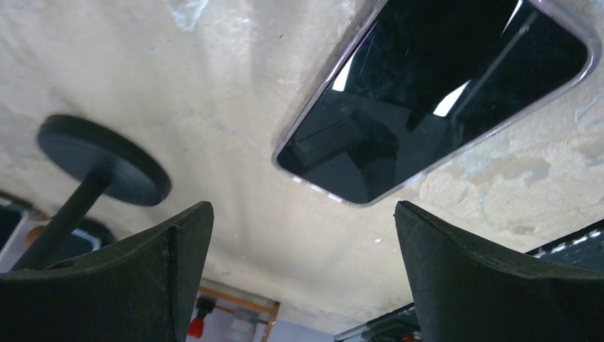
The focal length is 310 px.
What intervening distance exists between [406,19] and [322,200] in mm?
154

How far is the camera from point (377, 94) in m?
0.138

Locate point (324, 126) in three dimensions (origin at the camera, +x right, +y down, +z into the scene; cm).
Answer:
(1.2, -2.3, 16.3)

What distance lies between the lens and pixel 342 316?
55.6 cm

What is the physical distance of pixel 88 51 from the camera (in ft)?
0.581

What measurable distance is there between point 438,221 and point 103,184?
0.274m

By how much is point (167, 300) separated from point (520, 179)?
0.181 meters

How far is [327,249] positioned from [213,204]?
12.2cm

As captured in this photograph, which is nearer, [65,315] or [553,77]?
[65,315]

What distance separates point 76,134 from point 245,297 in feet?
1.488

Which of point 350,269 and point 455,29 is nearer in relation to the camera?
point 455,29

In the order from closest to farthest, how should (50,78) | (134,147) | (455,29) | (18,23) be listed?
(455,29) < (18,23) < (50,78) < (134,147)

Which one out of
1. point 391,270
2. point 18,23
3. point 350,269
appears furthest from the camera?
point 350,269

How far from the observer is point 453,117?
0.443 ft

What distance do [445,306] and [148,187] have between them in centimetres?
24.7

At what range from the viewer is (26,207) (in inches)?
18.74

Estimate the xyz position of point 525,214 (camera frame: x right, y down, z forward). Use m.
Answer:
(0.140, 0.027, 0.189)

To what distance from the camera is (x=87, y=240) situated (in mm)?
448

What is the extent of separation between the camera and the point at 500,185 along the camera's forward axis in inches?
6.88

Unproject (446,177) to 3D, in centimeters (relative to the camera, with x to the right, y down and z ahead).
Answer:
(8.6, 0.4, 18.2)

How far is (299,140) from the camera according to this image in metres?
0.178

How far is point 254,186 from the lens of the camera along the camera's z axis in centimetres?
25.2

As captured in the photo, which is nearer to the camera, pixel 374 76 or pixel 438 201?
pixel 374 76
